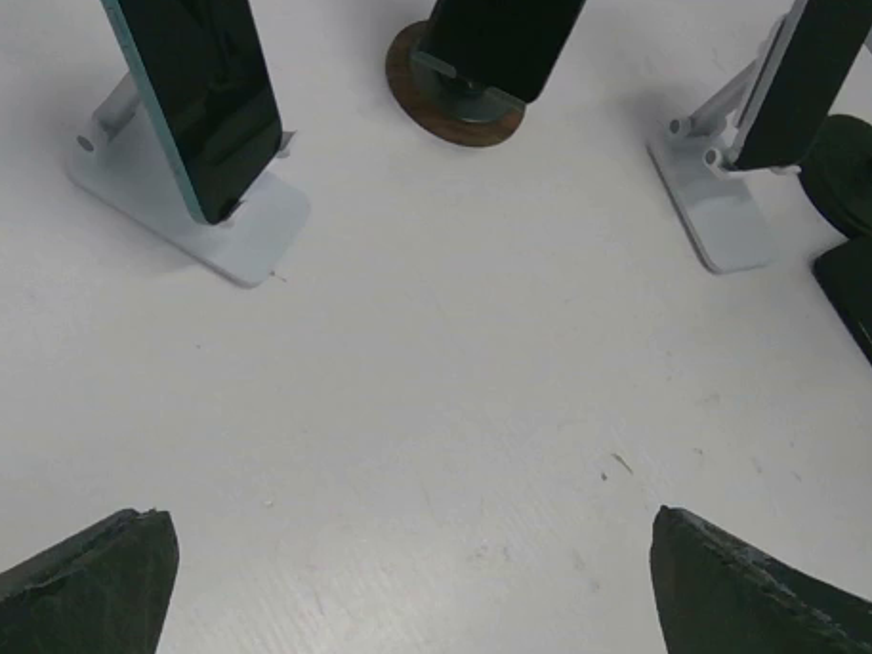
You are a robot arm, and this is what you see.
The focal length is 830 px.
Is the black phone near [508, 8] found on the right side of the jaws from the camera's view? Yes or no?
Yes.
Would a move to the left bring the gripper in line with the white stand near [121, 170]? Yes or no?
Yes.
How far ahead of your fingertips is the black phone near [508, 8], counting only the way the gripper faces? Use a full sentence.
Ignoring sideways offset, the black phone near [508, 8] is ahead of the fingertips along the gripper's pointing direction by 367 mm.
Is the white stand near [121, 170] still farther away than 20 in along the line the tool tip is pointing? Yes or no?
No.
